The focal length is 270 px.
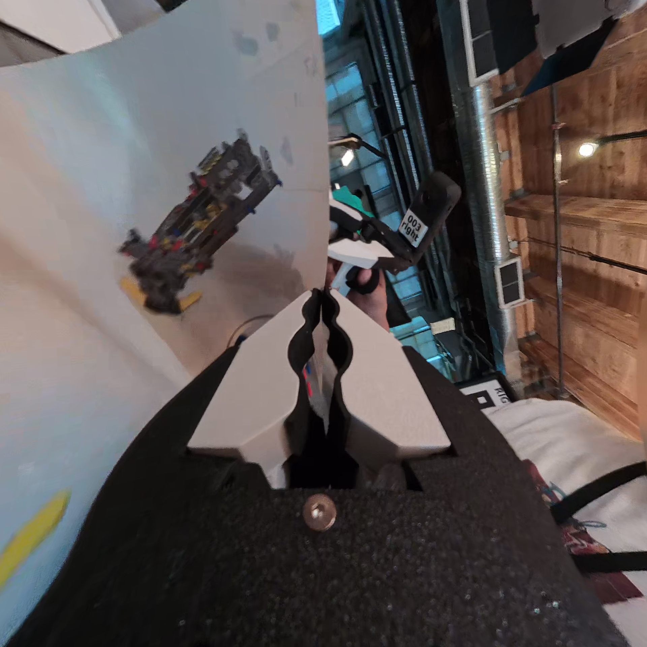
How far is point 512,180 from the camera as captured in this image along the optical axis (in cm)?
381.8

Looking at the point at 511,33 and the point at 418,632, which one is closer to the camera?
the point at 418,632

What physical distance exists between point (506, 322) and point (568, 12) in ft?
14.320

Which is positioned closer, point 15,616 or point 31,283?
point 15,616

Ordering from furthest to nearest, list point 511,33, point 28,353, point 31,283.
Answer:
1. point 511,33
2. point 31,283
3. point 28,353

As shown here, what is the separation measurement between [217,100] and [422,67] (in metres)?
6.112

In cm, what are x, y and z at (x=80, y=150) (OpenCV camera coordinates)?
(-12.1, -8.6, 13.5)

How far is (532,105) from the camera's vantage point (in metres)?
3.168

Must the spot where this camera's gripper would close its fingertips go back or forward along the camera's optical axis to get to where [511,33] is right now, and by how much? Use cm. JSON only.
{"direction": "forward", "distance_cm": 43.1}

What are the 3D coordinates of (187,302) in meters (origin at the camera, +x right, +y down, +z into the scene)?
(-0.088, -0.014, 0.176)

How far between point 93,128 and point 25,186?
0.041 meters

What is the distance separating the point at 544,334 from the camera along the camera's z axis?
469.9 cm

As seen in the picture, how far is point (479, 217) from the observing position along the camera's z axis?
3583 mm

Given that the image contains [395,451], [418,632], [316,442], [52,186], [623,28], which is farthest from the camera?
[623,28]

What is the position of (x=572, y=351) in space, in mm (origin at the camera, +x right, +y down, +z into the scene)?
(3762, 420, 4097)

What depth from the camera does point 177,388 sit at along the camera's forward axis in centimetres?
16.0

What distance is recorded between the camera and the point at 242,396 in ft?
0.255

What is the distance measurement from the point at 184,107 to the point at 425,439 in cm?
17.0

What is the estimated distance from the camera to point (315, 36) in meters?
0.103

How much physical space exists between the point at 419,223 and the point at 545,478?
1.145 ft

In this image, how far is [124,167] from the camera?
140mm

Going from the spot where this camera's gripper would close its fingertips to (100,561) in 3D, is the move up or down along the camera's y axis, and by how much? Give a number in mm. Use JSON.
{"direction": "down", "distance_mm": 55}

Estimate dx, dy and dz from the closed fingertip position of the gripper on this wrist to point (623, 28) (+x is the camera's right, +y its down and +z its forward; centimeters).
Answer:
(234.8, -229.9, 197.4)

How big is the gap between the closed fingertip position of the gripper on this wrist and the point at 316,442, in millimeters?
156

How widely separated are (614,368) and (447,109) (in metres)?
4.416

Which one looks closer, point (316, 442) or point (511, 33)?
point (316, 442)

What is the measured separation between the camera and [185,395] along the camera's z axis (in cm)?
7.7
